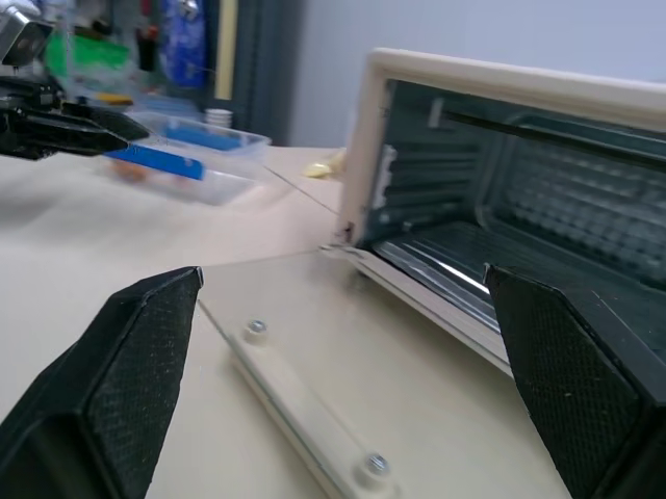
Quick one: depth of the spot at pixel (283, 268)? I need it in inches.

That's 14.6 in.

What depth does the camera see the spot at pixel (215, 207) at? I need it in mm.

488 mm from the camera.

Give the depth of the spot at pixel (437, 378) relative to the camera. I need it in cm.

The depth is 25.9 cm.

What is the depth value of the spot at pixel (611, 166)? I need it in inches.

It's roughly 14.4 in from the lens.

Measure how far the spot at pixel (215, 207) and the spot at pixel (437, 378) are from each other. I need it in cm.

33.2 cm or so.

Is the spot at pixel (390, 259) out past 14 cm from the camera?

yes

